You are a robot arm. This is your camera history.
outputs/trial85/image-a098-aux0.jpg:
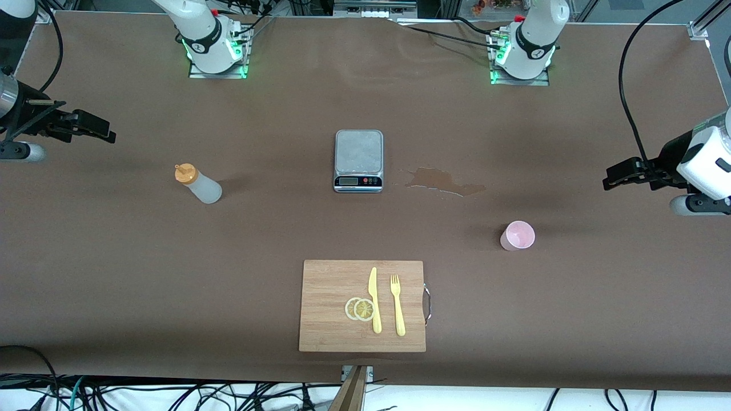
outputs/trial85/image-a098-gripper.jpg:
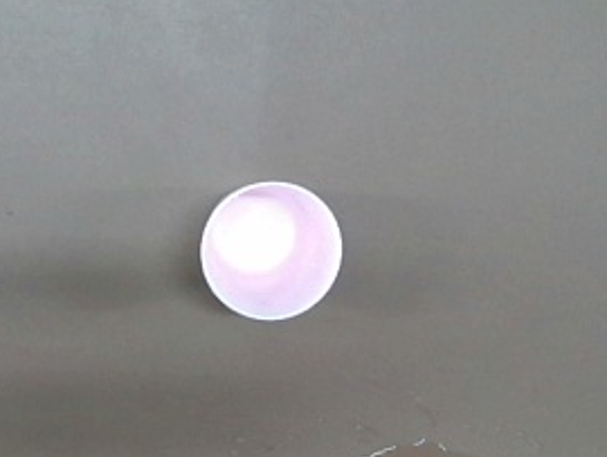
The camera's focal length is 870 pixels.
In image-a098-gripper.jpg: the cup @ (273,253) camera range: 55 centimeters
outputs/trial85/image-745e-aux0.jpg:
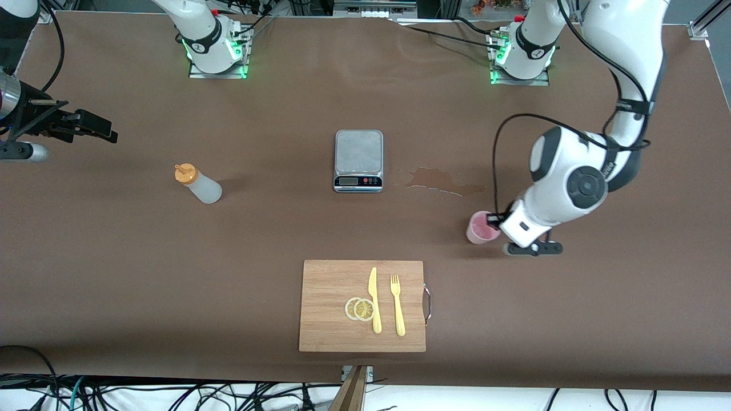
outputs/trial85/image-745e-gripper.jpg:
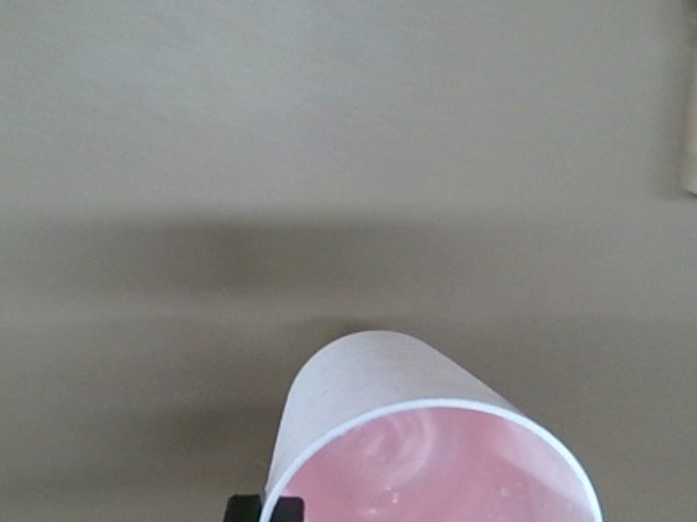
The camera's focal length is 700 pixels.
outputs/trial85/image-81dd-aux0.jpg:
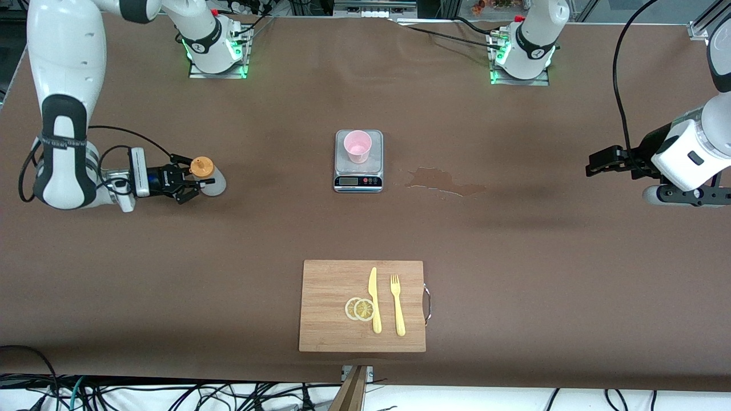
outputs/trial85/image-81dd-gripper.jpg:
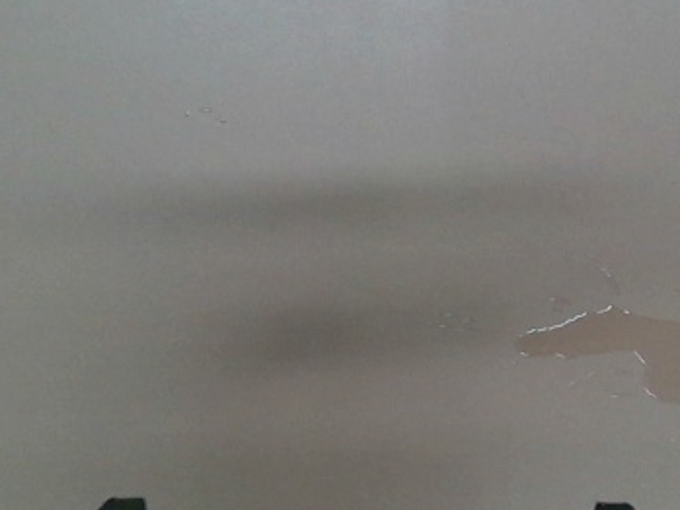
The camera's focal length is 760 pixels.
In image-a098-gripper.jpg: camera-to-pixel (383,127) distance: 56 centimeters
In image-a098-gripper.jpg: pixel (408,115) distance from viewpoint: 56 centimeters
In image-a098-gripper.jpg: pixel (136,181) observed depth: 53 centimeters
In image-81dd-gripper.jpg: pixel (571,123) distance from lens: 51 centimeters
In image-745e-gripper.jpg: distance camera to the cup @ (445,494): 21 centimeters
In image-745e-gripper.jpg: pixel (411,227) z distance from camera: 28 centimeters
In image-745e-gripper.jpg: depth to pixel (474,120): 27 centimeters
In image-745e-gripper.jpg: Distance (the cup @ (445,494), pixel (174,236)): 14 centimeters
